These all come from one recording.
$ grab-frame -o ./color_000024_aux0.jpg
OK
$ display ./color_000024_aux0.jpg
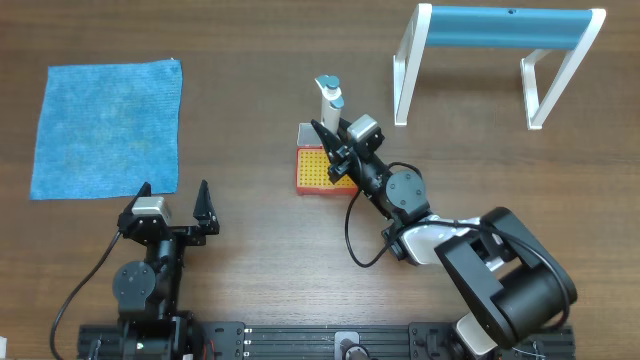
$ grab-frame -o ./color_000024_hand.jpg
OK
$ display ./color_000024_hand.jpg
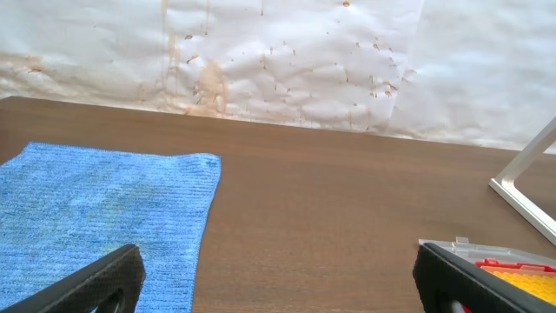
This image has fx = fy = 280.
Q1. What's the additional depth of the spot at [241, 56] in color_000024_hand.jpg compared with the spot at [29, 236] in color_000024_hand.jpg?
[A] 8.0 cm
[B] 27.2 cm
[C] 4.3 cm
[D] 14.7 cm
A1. [B]

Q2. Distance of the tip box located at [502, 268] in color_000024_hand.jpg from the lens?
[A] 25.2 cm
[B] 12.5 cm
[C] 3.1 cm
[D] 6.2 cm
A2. [A]

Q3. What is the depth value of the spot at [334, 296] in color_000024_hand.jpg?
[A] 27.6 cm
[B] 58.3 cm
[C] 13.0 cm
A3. [A]

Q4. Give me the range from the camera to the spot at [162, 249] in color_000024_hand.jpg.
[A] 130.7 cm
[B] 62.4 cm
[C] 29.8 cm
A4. [C]

